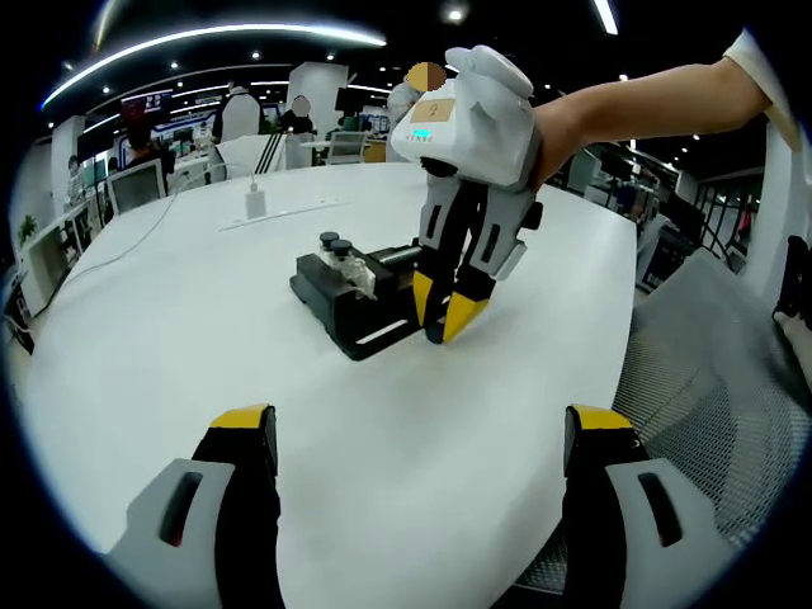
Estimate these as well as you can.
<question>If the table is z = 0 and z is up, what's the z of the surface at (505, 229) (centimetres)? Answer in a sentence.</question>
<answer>Measured up from the table, the surface at (505, 229) is at 10.8 cm.</answer>
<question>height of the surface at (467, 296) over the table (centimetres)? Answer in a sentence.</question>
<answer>Measured up from the table, the surface at (467, 296) is at 5.6 cm.</answer>
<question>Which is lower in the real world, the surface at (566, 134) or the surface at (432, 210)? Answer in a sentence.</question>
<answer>The one that's lower is the surface at (432, 210).</answer>
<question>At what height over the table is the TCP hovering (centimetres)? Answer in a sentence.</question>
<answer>The fingertips are 4.5 cm off the table.</answer>
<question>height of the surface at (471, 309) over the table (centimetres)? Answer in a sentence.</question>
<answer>Measured up from the table, the surface at (471, 309) is at 4.8 cm.</answer>
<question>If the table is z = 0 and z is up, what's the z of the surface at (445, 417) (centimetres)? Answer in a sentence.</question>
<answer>Measured up from the table, the surface at (445, 417) is at 0.0 cm.</answer>
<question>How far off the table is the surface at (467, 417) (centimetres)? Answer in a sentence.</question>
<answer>Relative to the table, the height of the surface at (467, 417) is 0.0 cm.</answer>
